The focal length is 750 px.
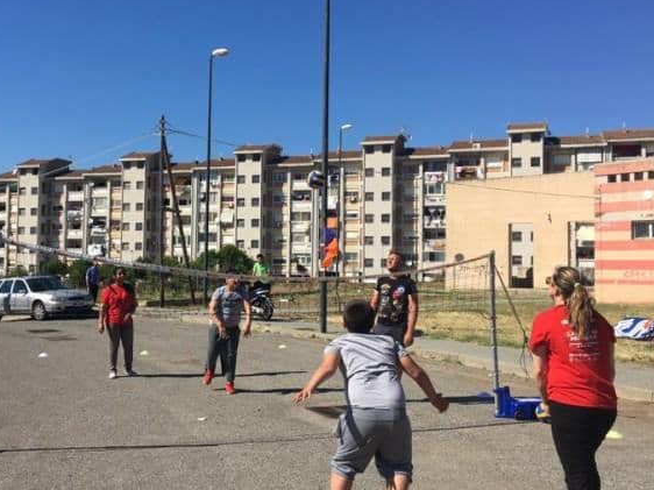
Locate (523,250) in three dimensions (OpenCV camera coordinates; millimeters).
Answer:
(20553, 589, 80464)

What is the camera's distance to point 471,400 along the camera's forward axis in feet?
33.7

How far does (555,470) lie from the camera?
670 cm

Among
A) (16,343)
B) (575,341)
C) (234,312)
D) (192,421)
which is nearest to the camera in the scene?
(575,341)

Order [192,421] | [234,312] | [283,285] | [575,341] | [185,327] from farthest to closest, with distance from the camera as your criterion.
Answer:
1. [283,285]
2. [185,327]
3. [234,312]
4. [192,421]
5. [575,341]

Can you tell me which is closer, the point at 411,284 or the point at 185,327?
the point at 411,284

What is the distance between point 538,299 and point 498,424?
33.1 m

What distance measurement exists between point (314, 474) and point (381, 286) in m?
3.24

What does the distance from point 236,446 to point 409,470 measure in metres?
3.05

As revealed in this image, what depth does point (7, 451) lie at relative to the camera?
7.06 m

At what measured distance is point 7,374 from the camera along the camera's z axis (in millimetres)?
12402

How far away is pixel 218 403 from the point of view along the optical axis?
9755mm

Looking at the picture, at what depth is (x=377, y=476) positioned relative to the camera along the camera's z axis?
21.1 feet

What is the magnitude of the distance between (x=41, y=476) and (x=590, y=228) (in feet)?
209

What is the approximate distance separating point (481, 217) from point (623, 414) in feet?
179

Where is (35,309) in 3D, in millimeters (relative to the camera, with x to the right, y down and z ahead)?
(-10374, 2289, 25988)

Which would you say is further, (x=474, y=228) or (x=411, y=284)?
(x=474, y=228)

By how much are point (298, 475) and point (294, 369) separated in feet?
21.8

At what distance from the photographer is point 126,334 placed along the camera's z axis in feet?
39.3

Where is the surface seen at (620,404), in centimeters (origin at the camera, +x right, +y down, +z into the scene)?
(395, 215, 1046)

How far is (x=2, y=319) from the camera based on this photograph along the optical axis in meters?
27.1

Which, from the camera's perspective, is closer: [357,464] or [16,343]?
[357,464]

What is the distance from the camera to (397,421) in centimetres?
471
